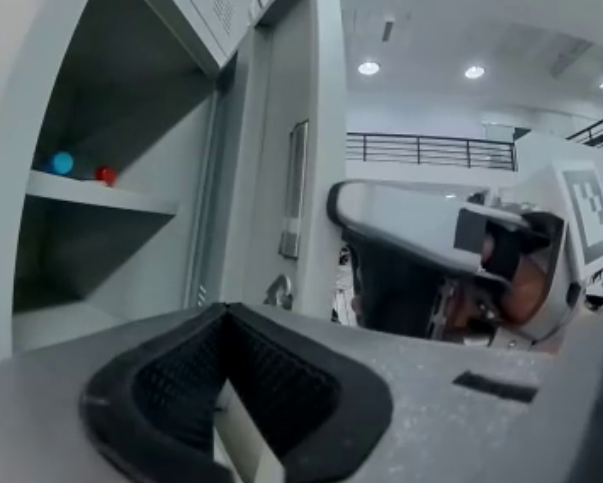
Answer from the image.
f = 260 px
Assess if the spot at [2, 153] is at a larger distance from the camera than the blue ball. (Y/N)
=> N
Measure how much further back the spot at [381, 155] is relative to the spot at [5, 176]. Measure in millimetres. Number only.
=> 6660
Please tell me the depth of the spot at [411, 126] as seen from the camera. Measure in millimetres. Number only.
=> 6277
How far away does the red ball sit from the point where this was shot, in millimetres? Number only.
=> 325
